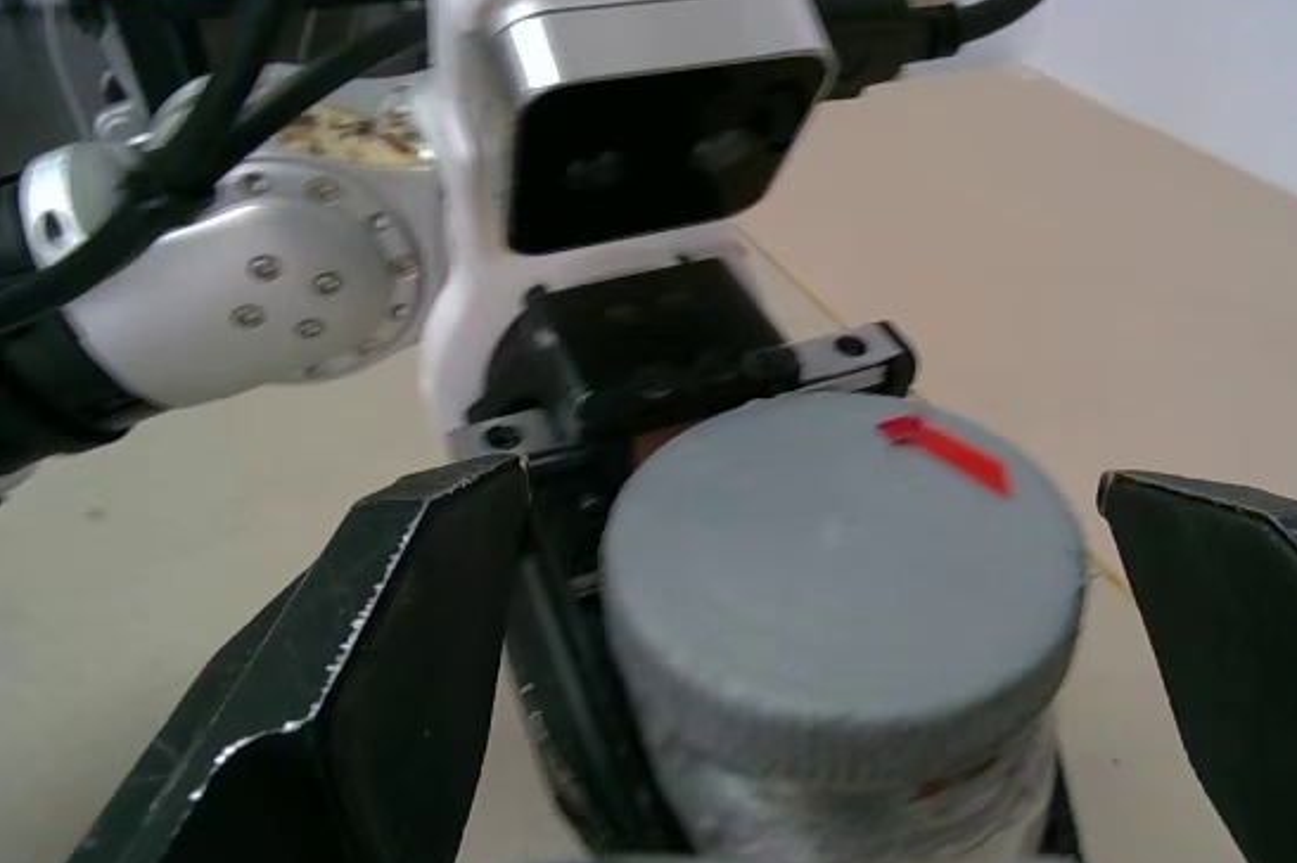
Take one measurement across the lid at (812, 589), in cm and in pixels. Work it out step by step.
Real size ≈ 4.8 cm
Endpoints: (605, 589), (1080, 589)
Apparent size = 1080 - 605 = 475 px
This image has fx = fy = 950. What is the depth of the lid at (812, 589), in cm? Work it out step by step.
Distance from the camera = focal length * real size / apparent size = 950 * 4.8 / 475 = 9.6 cm
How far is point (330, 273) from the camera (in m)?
0.201
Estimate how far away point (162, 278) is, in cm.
19.1
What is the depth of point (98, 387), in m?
0.204
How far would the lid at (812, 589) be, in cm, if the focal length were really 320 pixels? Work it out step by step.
Distance from the camera = focal length * real size / apparent size = 320 * 4.8 / 475 = 3.2 cm
